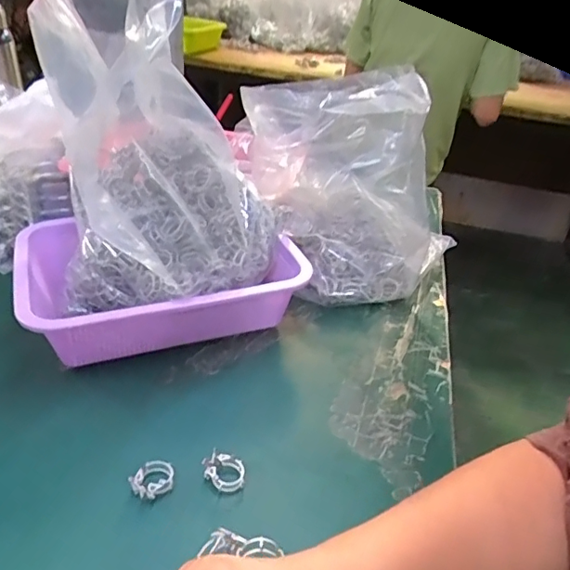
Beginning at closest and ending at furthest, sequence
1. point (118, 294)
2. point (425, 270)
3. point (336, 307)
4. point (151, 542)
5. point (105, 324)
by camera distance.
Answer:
1. point (151, 542)
2. point (105, 324)
3. point (118, 294)
4. point (336, 307)
5. point (425, 270)

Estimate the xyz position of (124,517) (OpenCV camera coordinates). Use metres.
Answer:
(-0.111, 0.162, 0.367)

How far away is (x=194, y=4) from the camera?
160.8 cm

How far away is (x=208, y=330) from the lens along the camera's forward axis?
0.50 m

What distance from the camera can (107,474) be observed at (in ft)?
1.28

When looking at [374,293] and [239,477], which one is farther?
[374,293]

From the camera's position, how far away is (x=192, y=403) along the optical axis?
1.466 ft

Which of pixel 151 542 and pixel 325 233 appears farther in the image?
pixel 325 233

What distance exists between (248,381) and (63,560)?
0.645 feet

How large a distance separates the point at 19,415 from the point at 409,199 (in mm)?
441

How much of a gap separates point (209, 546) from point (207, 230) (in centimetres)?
27.8

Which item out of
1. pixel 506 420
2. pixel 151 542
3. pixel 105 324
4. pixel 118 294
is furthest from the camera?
pixel 506 420

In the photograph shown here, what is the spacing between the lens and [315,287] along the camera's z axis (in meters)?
0.59

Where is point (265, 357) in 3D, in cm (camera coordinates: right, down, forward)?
(-1.8, 7.0, 50.8)

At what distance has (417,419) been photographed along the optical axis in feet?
1.50

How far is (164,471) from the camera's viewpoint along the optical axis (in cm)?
39.1

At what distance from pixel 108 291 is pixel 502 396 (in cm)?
136.2

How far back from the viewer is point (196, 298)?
466 millimetres

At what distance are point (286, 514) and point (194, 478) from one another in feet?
0.24

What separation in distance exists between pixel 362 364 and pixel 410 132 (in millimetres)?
235

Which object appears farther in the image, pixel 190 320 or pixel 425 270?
pixel 425 270

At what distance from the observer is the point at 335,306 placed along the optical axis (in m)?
0.58

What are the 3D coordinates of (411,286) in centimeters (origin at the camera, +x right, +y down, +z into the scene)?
(14.8, 0.2, 61.9)
